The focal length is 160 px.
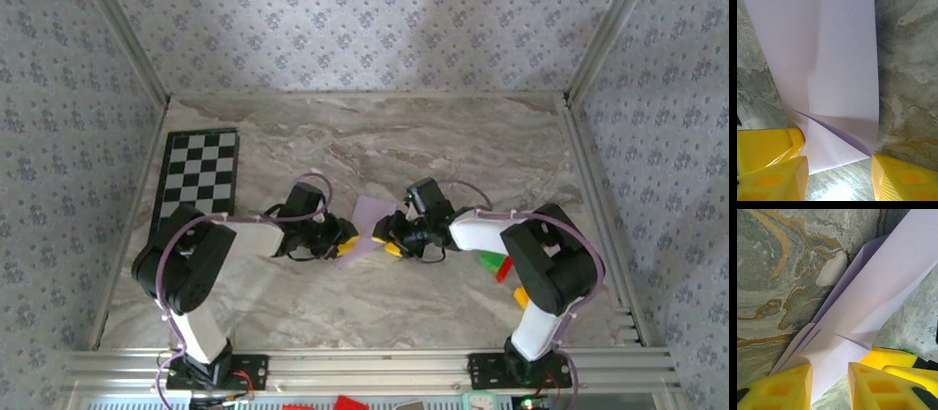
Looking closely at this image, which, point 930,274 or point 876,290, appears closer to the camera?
point 876,290

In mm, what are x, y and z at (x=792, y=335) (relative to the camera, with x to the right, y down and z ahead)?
(-20, 12, 72)

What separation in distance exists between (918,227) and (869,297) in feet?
0.16

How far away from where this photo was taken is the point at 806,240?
2.19 inches

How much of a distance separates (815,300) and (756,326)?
2.7 centimetres

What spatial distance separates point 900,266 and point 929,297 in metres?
0.26

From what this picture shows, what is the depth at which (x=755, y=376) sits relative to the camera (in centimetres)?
6.6

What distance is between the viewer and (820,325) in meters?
0.08

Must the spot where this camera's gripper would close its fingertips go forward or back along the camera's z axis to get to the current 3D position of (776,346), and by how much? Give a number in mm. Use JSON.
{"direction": "back", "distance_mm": 25}

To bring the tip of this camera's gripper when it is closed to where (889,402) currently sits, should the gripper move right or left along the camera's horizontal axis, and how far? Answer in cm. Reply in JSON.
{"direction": "right", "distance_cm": 2.3}

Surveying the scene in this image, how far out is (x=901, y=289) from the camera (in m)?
0.11

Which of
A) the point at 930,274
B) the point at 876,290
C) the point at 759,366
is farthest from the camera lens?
the point at 930,274

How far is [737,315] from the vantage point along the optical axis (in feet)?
0.16

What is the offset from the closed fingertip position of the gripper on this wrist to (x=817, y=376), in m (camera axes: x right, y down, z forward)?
(-0.007, 0.006, 0.008)

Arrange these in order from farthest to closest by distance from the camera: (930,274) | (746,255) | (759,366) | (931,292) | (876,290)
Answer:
(931,292), (930,274), (876,290), (759,366), (746,255)

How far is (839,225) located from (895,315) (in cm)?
15.2

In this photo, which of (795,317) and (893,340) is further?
(893,340)

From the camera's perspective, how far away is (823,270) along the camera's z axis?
0.225ft

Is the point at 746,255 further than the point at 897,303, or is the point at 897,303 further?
the point at 897,303

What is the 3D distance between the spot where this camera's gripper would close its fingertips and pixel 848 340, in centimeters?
2.2

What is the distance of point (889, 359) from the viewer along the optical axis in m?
0.16

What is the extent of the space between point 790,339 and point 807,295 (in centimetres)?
2.2

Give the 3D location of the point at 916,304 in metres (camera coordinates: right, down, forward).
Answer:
(0.120, -0.007, 0.258)

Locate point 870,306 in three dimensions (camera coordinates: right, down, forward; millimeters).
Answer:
(20, -2, 101)

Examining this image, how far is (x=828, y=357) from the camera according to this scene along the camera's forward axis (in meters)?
0.10

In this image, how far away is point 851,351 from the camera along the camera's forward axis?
0.354 feet

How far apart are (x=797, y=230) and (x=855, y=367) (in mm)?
65
